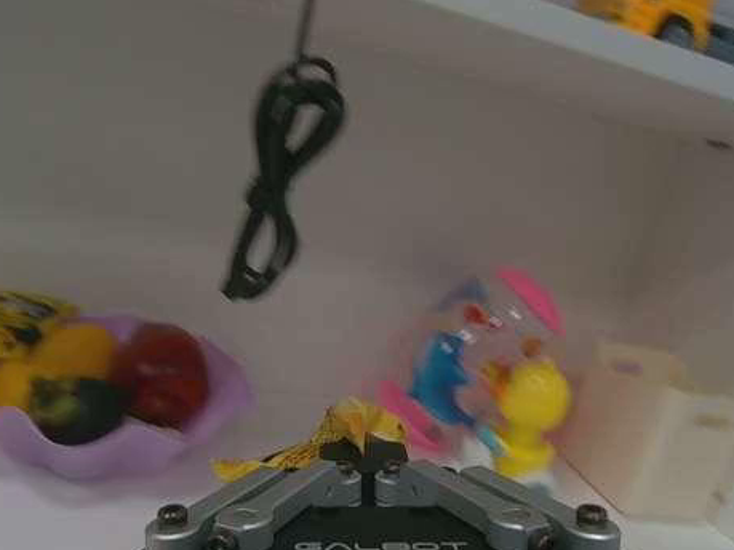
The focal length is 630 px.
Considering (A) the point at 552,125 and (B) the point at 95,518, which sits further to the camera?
(A) the point at 552,125

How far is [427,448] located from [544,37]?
0.35m

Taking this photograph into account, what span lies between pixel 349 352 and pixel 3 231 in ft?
1.06

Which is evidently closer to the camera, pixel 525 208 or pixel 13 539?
pixel 13 539

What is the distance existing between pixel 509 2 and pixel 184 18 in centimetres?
27.4

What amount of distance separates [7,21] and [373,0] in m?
0.29

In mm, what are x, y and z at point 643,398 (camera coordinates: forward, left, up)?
(534, -232, -105)

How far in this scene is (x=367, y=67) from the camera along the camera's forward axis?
544 millimetres

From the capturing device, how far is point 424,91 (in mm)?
564

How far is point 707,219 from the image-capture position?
0.62m

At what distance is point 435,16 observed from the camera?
0.34m

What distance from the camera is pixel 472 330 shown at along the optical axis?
0.52 m

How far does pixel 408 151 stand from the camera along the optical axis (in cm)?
57.7

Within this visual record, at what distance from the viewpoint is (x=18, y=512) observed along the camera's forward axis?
35.1cm

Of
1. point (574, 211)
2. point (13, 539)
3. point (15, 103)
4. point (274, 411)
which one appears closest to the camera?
point (13, 539)

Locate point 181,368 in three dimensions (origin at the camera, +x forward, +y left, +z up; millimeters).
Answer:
(455, 138, -70)

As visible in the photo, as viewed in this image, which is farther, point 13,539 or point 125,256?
point 125,256

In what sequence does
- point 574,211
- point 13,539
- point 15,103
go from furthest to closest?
point 574,211 → point 15,103 → point 13,539

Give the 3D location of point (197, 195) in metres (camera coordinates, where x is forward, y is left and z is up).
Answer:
(0.532, 0.145, 0.067)

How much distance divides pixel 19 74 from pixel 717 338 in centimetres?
63.1

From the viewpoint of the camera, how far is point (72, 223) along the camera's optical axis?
50.8 cm

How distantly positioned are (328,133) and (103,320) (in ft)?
1.10

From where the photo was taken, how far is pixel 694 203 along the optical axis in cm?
63.4
